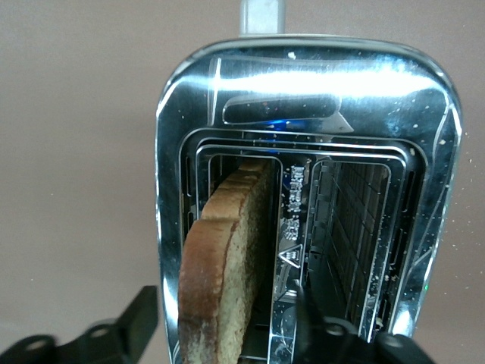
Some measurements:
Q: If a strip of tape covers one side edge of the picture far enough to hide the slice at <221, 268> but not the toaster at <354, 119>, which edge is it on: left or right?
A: Left
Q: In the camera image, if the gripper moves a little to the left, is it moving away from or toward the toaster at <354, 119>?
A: Away from
